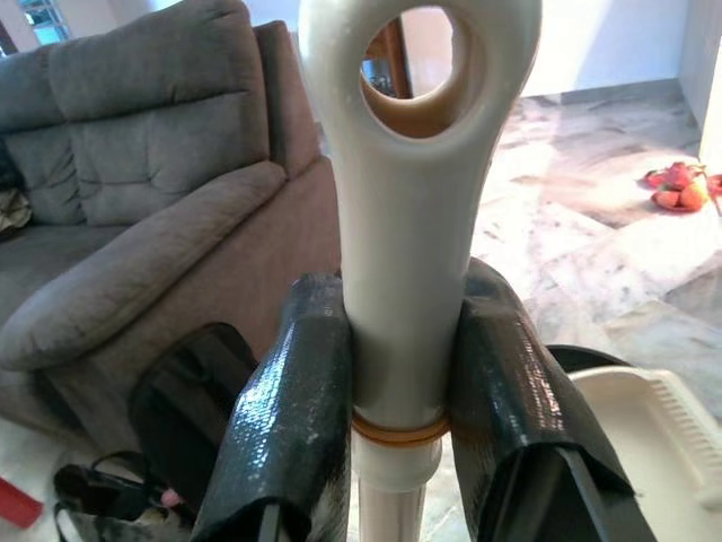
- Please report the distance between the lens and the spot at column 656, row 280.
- The distance between the lens and the spot at column 656, row 280 is 124.9 cm.
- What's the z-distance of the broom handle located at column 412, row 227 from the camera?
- The range from the camera to the broom handle located at column 412, row 227 is 6.5 cm.
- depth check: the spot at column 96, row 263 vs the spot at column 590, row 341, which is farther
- Between the spot at column 96, row 263 and the spot at column 590, row 341, the one lying at greater depth is the spot at column 590, row 341.
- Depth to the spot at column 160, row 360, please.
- The camera is separated from the spot at column 160, row 360 by 85.4 cm.
